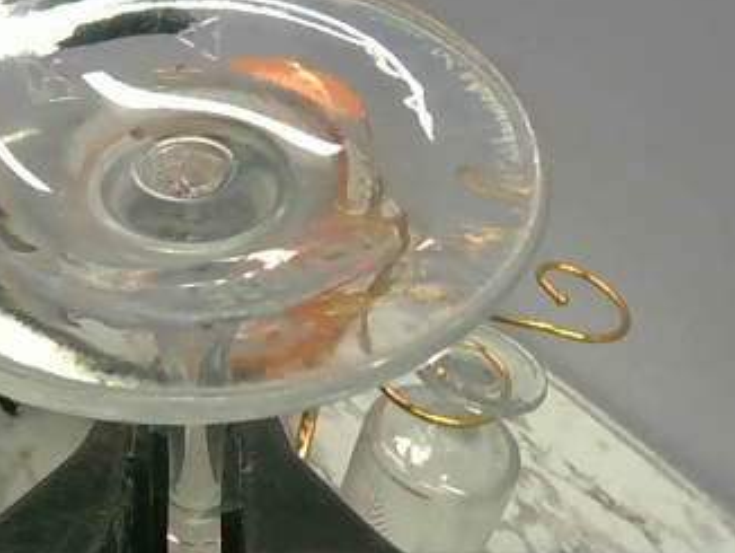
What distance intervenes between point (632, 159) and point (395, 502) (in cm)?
52.3

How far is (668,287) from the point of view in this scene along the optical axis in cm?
81.5

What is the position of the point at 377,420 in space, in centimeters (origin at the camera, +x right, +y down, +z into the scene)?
(0.3, 6.1, 37.7)

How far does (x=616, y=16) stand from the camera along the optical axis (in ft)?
2.535

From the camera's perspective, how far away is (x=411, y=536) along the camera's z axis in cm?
37.0

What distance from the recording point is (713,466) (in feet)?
2.736

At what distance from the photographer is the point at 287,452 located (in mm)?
102

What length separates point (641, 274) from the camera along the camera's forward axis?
0.830 m

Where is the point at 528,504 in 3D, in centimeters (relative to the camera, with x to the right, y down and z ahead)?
(13.4, 19.3, 77.4)

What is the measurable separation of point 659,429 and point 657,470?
3.9cm

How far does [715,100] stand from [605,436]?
1.056 ft

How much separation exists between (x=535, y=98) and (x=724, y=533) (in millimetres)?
417

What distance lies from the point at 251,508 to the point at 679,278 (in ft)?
2.526

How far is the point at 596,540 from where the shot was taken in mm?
758

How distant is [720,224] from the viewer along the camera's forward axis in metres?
0.764

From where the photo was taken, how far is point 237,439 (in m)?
0.107

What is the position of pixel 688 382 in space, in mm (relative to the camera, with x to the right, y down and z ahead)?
(281, 94, 828)
